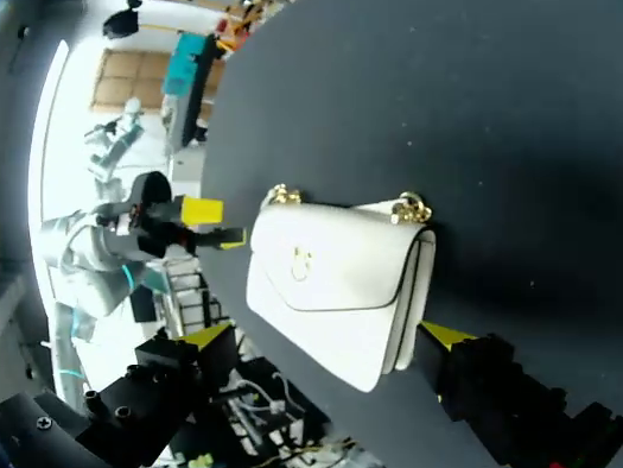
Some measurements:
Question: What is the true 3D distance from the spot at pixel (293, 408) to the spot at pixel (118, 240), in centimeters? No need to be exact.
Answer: 127 cm

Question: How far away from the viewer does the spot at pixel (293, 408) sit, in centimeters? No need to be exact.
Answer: 111 cm

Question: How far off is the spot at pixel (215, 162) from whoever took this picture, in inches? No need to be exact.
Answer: 24 in

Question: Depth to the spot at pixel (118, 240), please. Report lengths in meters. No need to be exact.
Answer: 0.25 m

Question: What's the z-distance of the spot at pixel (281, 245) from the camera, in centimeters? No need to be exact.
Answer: 25 cm

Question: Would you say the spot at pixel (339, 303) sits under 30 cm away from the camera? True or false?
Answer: true

